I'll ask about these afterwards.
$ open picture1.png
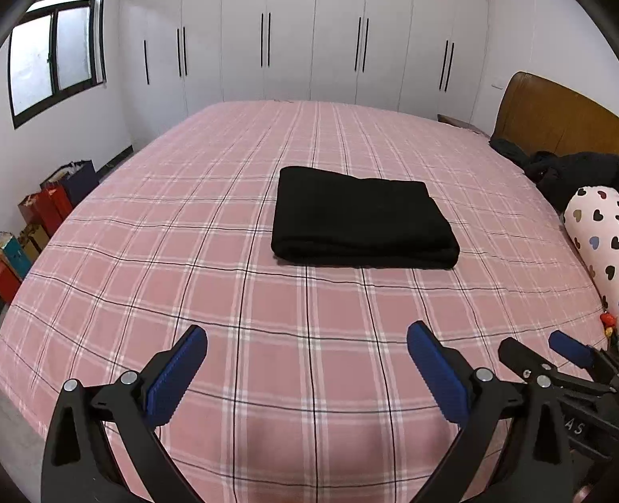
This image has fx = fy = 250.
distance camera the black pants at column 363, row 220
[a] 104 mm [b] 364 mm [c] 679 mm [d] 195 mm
b

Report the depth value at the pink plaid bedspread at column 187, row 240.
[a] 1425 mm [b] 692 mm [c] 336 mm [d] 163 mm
c

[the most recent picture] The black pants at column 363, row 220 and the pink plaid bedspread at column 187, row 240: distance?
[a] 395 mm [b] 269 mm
b

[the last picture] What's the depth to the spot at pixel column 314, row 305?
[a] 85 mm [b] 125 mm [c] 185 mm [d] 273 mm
d

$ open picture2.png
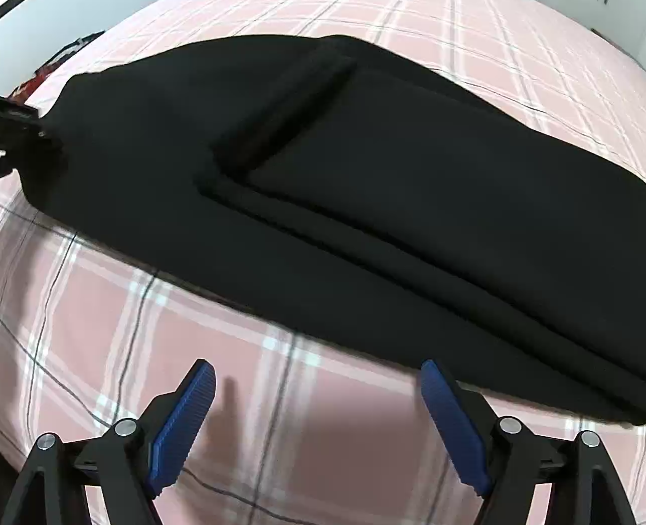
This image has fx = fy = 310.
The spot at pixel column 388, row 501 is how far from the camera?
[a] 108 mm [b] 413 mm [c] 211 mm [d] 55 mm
a

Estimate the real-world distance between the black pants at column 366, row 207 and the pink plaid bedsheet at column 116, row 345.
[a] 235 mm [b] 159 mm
b

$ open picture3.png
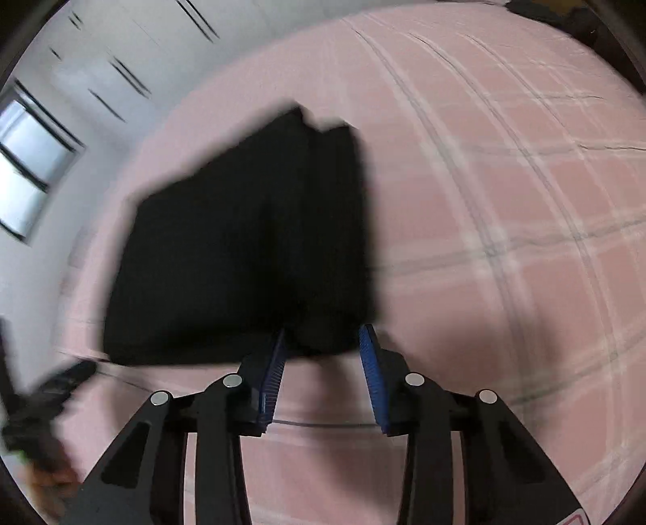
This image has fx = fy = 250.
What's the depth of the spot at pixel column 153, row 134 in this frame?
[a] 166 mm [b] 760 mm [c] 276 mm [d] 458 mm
b

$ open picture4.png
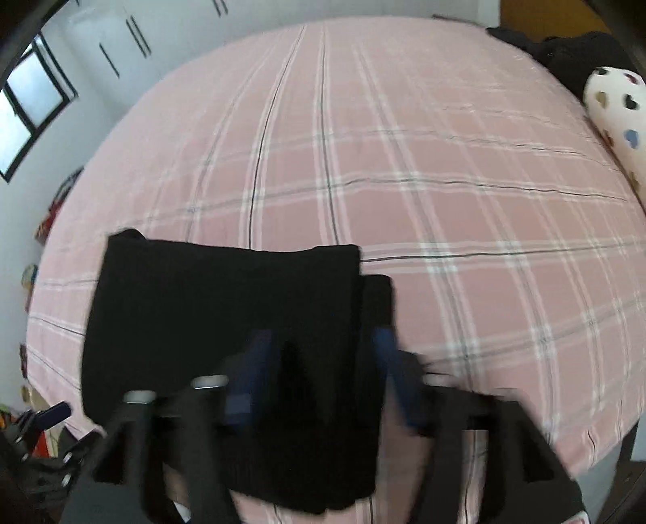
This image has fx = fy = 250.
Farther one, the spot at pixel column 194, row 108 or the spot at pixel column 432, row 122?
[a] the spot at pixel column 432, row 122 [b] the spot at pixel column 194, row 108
b

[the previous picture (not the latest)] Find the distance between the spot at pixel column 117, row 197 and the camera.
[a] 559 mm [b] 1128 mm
a

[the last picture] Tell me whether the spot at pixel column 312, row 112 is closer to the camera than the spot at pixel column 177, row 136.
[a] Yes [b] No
a

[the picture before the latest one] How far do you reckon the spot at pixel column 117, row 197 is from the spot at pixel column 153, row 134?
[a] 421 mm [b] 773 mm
a

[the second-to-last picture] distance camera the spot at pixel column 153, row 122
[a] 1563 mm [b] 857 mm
a

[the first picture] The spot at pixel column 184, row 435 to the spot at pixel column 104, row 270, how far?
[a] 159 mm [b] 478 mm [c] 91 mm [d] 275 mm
d

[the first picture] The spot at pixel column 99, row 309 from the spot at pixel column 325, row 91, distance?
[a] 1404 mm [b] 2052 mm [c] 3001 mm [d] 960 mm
b

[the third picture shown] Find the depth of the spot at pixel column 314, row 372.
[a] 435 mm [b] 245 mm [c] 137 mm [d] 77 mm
c

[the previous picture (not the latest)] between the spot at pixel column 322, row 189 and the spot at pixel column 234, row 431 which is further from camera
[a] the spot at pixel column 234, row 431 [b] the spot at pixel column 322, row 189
b

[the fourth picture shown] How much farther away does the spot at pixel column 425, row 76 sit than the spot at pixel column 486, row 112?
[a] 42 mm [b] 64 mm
b

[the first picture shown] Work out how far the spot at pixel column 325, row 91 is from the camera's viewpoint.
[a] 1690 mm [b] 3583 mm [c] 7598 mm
a

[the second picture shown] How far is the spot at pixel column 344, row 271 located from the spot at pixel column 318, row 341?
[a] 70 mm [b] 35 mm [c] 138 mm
b

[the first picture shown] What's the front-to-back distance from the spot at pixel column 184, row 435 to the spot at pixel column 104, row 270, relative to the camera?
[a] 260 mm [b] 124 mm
b

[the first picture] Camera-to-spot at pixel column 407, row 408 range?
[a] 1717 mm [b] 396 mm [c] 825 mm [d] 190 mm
d

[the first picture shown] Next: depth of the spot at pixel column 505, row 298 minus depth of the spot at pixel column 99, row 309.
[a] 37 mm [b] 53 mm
b

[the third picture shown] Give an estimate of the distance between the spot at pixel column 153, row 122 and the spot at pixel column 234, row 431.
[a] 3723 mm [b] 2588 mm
b

